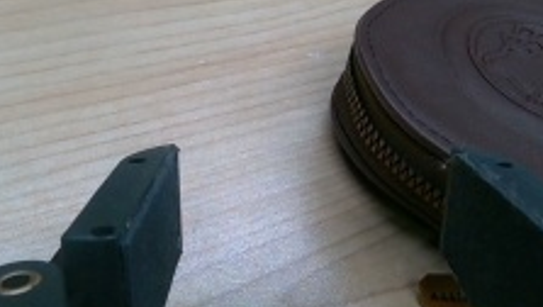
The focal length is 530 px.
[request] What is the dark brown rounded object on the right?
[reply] It is a round case or pouch with a zip around its side.
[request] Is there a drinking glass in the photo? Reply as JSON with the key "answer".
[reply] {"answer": "no"}
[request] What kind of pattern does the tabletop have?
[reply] The tabletop has a pale wood grain pattern with fine lines.
[request] depth from camera for the brown round zipped leather pouch at (527,93)
[reply] Approximately 13.5 centimeters.
[request] Please estimate how far the spot at pixel (237,166) lies from the brown round zipped leather pouch at (527,93).
[reply] Approximately 7.7 centimeters.
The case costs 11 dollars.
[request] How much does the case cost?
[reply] 11 dollars
